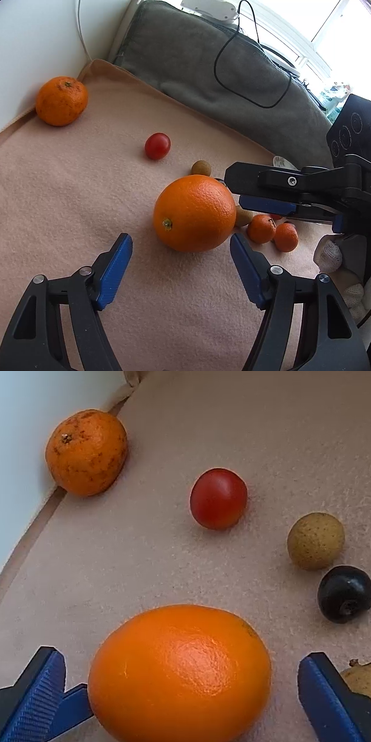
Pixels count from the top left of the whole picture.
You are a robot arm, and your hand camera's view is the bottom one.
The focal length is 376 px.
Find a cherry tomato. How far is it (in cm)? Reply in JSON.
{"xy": [218, 498], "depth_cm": 19.4}
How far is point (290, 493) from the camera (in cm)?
19.4
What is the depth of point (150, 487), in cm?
26.3
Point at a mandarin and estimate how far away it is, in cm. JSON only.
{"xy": [86, 452], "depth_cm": 26.9}
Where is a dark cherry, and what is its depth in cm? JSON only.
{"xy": [345, 593], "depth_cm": 14.1}
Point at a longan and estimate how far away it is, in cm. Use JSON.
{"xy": [316, 540], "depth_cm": 15.7}
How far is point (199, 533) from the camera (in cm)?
21.9
